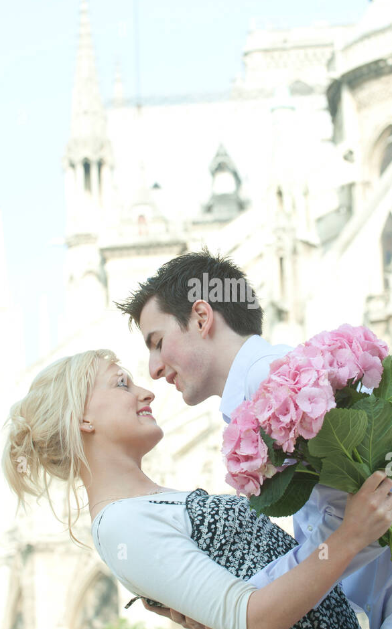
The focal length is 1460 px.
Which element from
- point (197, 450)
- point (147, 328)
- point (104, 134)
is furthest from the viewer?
point (104, 134)

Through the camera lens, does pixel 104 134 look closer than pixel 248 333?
No

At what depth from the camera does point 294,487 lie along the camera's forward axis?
3.55 meters

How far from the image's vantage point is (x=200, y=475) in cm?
2875

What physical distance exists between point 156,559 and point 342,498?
0.51m

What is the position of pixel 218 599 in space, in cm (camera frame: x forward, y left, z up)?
(340, -5, -67)

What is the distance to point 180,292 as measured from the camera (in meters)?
3.97

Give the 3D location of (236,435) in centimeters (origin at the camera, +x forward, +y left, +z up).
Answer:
(349, -10, -29)

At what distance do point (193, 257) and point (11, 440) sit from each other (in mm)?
722

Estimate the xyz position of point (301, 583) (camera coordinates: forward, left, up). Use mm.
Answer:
(3305, -239, -613)

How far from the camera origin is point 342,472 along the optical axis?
342 centimetres

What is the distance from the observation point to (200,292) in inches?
157

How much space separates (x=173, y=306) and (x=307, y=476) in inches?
27.0

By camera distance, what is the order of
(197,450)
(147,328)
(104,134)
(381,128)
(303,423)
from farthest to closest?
(104,134) > (381,128) > (197,450) > (147,328) > (303,423)

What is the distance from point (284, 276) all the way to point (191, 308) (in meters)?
26.6

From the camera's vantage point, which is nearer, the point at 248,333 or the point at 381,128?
the point at 248,333

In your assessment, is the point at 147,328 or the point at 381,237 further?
the point at 381,237

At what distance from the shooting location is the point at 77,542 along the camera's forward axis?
14.3 feet

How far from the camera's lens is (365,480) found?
3407 mm

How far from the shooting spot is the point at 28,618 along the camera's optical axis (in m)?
32.4

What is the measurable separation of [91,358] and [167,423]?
27.3 m

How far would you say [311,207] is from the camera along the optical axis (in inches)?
1262

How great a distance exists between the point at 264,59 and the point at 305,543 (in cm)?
5300
